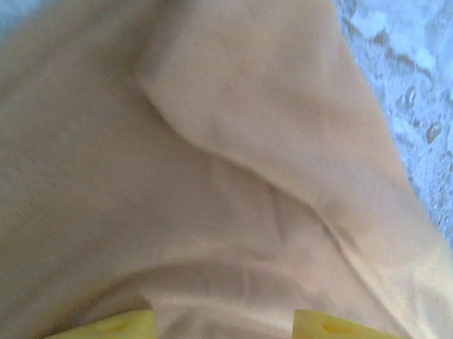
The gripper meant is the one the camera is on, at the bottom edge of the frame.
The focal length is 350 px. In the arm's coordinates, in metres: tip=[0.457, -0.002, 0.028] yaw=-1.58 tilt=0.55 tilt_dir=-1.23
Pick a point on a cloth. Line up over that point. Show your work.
Cloth: at (196, 160)
Where the gripper would land: (205, 310)
Error right in the picture: about -0.003 m
Error up in the picture: about 0.044 m
Picture right, in the arm's axes = (cos(yaw), sin(yaw)) = (cos(-1.58), sin(-1.58)) = (-0.009, -1.000)
Picture up, in the arm's axes = (-sin(yaw), cos(yaw)) = (1.000, -0.009)
Move = error right * picture right + error up * picture up = -0.003 * (-0.009, -1.000) + 0.044 * (1.000, -0.009) = (0.044, 0.003) m
Target = tip + move = (0.457, -0.002) + (0.044, 0.003) = (0.501, 0.001) m
Length of the move = sqrt(0.044^2 + 0.003^2) = 0.044 m
Lined up to begin with (within 0.02 m)? 0.044 >= 0.02, so no
